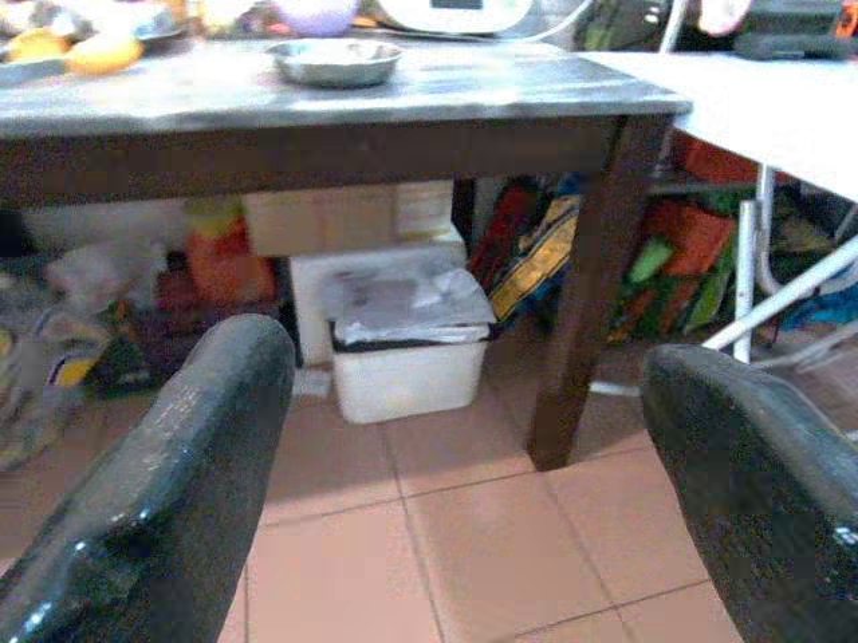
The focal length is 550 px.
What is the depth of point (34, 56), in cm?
60.7
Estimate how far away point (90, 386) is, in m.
1.154
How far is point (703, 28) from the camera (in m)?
0.910
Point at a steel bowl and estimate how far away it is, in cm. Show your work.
Position in the image: (370, 70)
Endpoints: (275, 63), (396, 63)
Size in the image = 396 - 275 = 121 px
Actual size ~ 13.2 cm
Distance = focal length * actual size / size in the image = 550 * 13.2 / 121 = 60.0 cm
